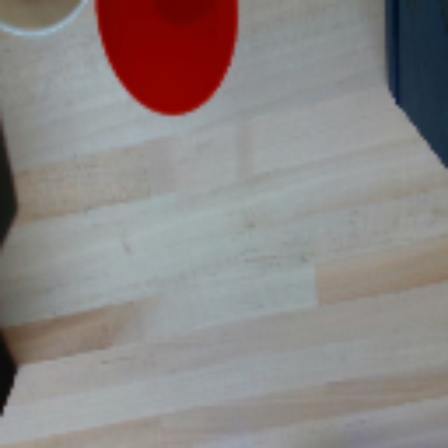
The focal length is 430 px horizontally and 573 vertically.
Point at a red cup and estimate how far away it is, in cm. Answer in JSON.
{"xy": [169, 50], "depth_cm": 26.5}
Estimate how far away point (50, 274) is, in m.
0.368
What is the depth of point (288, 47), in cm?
30.8
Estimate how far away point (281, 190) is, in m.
0.346
